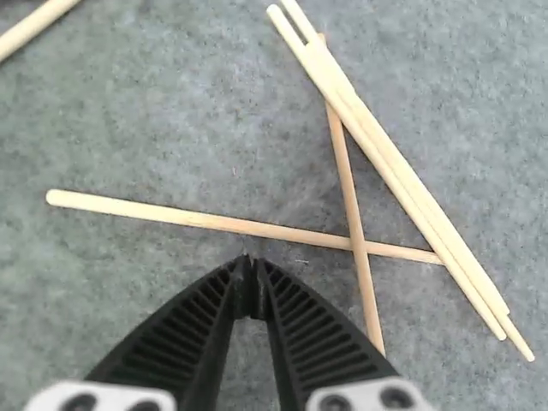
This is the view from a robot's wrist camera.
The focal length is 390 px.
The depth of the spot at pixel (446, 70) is 9 inches.
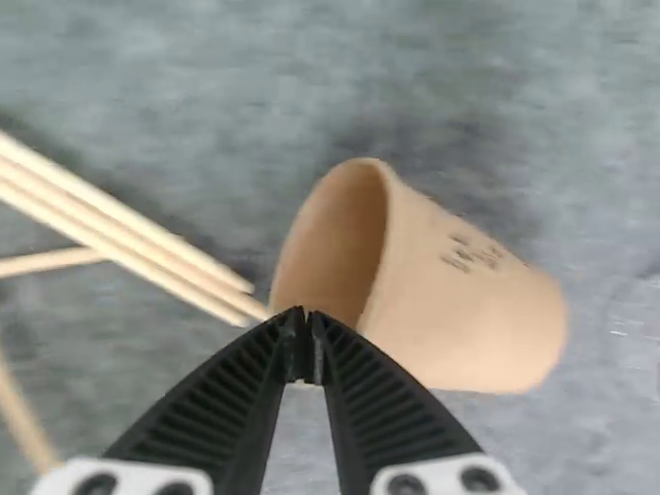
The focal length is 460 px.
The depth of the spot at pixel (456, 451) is 3 inches.
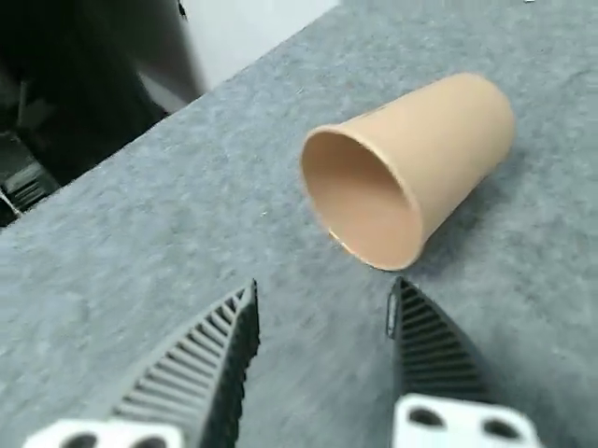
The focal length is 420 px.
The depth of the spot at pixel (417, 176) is 6 inches.
